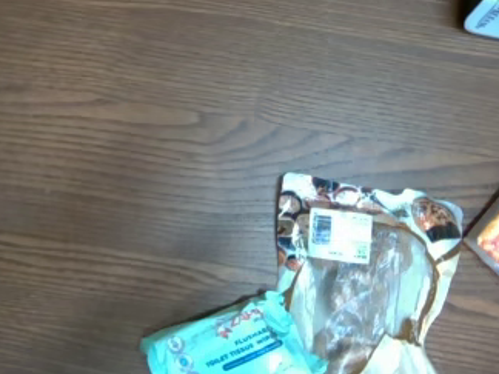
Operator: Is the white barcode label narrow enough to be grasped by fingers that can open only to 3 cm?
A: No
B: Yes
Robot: A
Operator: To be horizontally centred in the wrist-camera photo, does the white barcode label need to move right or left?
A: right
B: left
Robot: B
